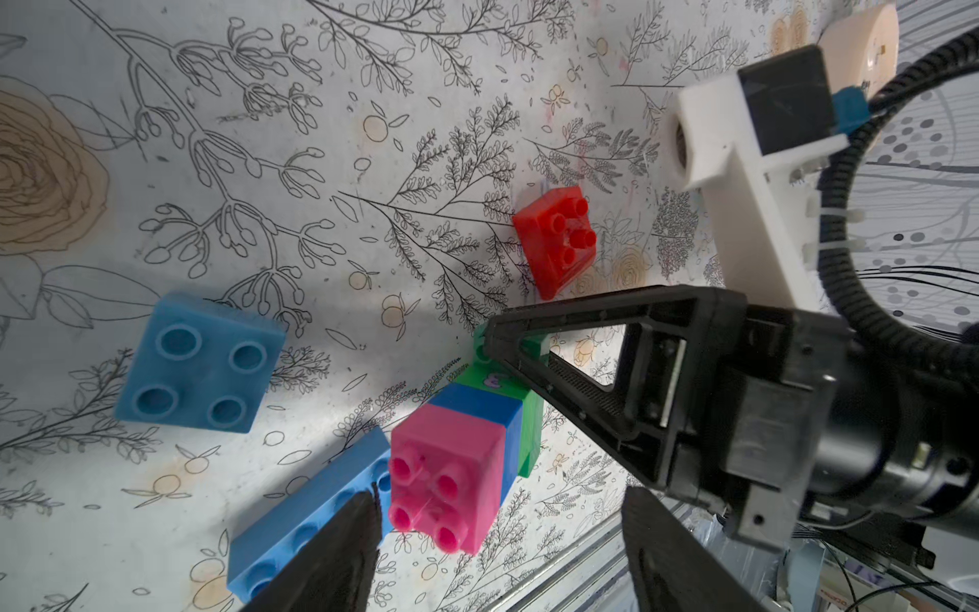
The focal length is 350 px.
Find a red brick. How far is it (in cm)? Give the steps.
Location: (557, 238)
Opposite edges: (525, 254), (592, 229)
Size in pixels = √((592 - 525)² + (254 - 229)²) = 72 px
Real size ≈ 3.5 cm
Distance from the camera = focal length × real size / size in pixels = 350 × 3.5 / 72 = 17.0 cm
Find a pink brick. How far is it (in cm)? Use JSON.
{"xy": [447, 478], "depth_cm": 10.3}
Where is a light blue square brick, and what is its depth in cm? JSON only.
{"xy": [200, 365], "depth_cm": 9.9}
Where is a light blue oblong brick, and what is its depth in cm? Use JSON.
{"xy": [312, 518], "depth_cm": 12.5}
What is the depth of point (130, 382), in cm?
9.1
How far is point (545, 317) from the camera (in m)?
0.137
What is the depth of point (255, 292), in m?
0.120
